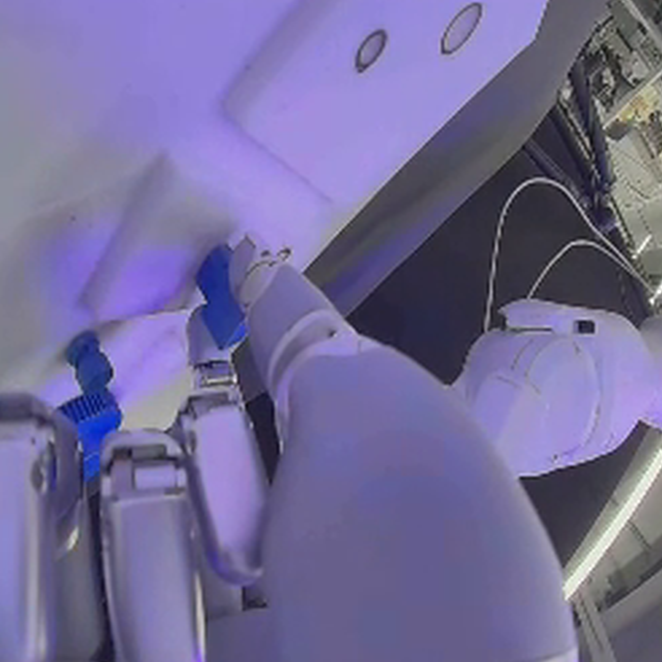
### If I'm looking through this camera, how far away is point column 165, row 87 in centimetres? Roughly is fine.
7 cm

### Please report the distance between the lens and point column 259, row 138. I need it in centimetres. Roughly is fine.
10 cm

### Which one is more in the foreground, point column 388, row 39 or point column 55, row 79?
point column 55, row 79

